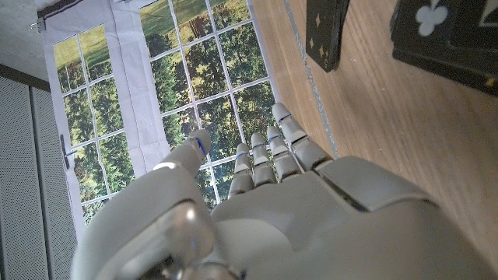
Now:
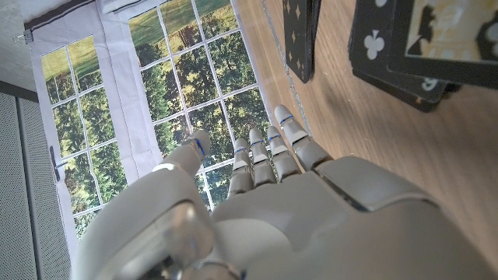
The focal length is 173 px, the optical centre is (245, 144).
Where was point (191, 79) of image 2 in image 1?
[200, 71]
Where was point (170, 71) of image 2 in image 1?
[180, 62]
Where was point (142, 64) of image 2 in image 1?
[151, 55]
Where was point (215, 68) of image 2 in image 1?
[226, 60]
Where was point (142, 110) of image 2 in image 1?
[151, 101]
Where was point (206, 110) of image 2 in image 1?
[215, 103]
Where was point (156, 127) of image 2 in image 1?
[164, 118]
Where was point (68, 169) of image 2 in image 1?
[77, 157]
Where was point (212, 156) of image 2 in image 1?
[220, 150]
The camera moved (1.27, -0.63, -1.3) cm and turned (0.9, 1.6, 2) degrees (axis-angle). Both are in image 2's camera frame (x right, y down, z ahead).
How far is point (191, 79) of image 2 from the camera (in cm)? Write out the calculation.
Match in image 1: (200, 71)
Lens distortion: small, but non-square pixels can throw off triangulation
Depth by eye ~ 62.5 cm
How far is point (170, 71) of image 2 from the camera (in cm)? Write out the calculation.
Match in image 1: (180, 62)
Lens distortion: small, but non-square pixels can throw off triangulation
Depth by eye ~ 63.7 cm
